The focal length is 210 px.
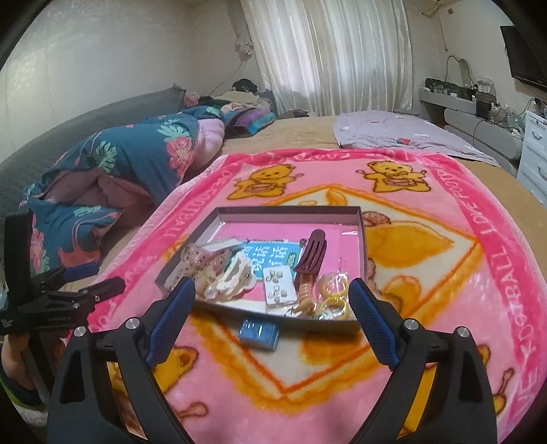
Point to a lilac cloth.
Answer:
(403, 133)

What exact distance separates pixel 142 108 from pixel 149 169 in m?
1.366

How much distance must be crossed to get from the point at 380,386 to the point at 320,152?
27.60 inches

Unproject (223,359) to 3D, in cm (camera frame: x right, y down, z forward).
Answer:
(-5.8, 16.2, 20.9)

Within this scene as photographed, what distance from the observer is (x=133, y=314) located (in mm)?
281

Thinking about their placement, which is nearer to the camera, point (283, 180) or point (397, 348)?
point (397, 348)

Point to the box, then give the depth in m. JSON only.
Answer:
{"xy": [291, 212], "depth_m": 0.405}

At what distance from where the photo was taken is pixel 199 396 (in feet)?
0.542

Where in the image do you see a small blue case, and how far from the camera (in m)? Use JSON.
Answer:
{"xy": [259, 333], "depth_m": 0.215}

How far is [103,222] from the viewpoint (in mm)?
455

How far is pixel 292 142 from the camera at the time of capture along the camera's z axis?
3.100 feet

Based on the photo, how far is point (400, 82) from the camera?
1840 millimetres

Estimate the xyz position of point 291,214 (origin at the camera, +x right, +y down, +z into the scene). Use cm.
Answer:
(4.0, -1.8, 40.7)

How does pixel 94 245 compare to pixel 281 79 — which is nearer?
pixel 94 245

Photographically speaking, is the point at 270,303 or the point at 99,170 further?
the point at 99,170

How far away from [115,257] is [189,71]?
104.12 inches

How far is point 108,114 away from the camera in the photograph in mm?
1046

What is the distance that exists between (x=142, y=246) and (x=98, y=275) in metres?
0.169

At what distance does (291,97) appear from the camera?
7.809 ft

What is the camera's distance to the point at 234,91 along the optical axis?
216.4 cm
